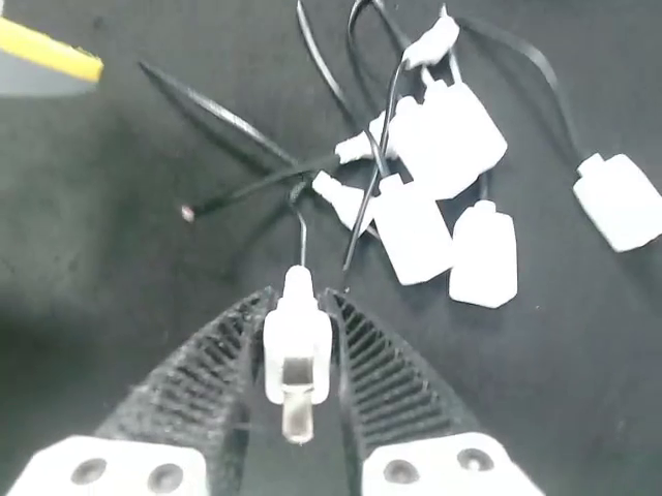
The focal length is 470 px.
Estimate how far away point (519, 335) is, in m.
0.26
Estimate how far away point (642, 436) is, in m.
0.25
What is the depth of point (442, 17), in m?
0.31
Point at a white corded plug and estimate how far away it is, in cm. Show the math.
Location: (614, 191)
Edges: (589, 157), (650, 241)
Span in the image = sqrt((650 - 589)**2 + (241 - 157)**2) = 104 px
True span ~ 6.0 cm
Depth = focal length * true span / span in the image = 470 * 6.0 / 104 = 27.1 cm
